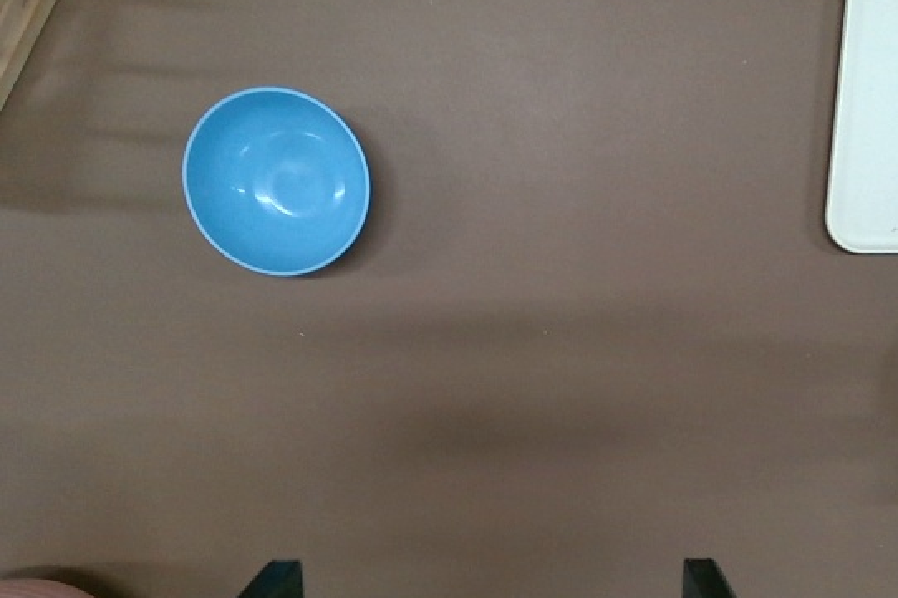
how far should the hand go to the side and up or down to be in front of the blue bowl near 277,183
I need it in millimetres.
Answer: Shift it 193 mm to the left and 148 mm up.
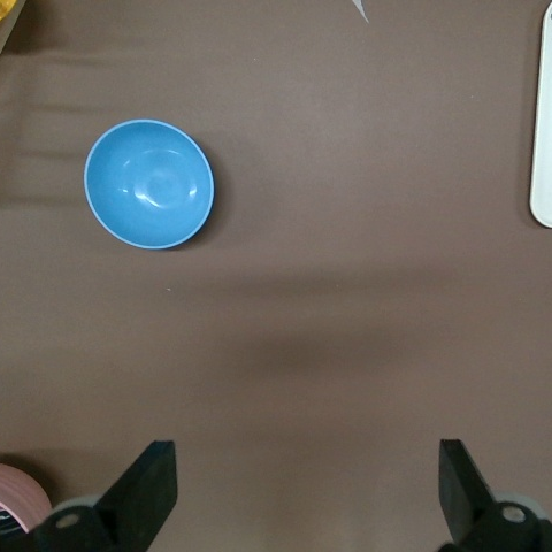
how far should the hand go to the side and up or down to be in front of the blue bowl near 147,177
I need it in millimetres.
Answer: Shift it 205 mm to the left and 149 mm up.
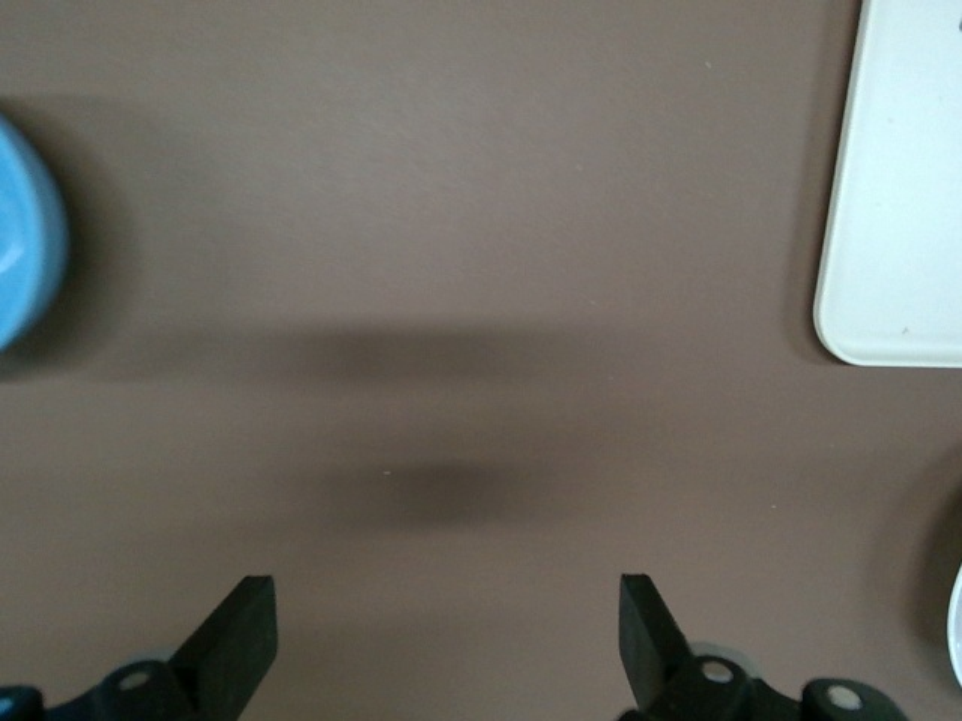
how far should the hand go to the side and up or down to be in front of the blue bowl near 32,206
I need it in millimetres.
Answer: Shift it 167 mm to the left and 119 mm up.
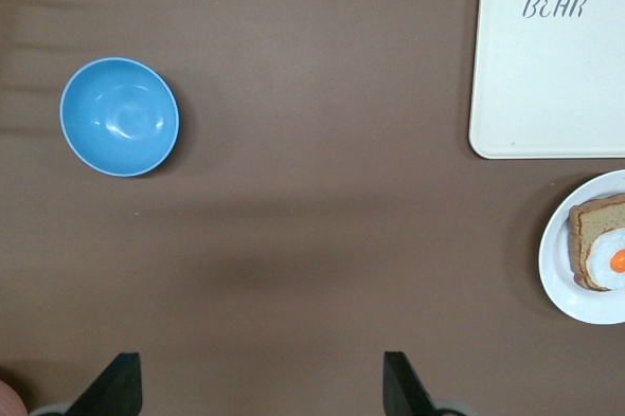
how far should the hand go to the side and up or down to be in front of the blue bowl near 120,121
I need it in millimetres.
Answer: Shift it 201 mm to the left and 137 mm up.
